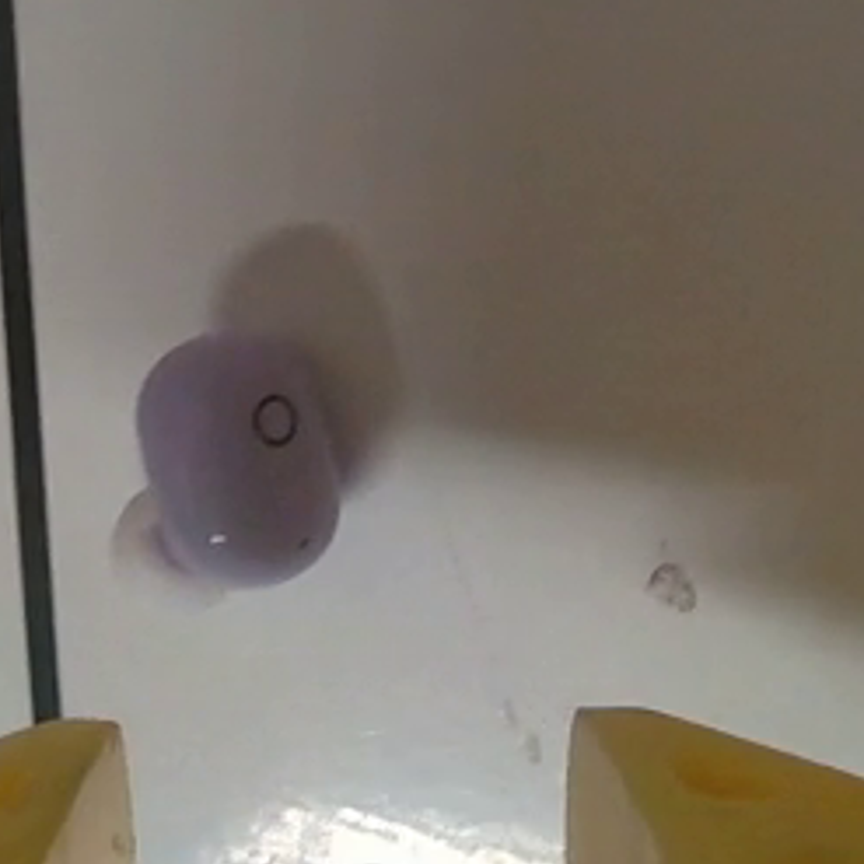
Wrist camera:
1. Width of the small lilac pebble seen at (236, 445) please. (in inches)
0.6 inches
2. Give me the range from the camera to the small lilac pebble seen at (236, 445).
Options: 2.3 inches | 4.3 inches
4.3 inches
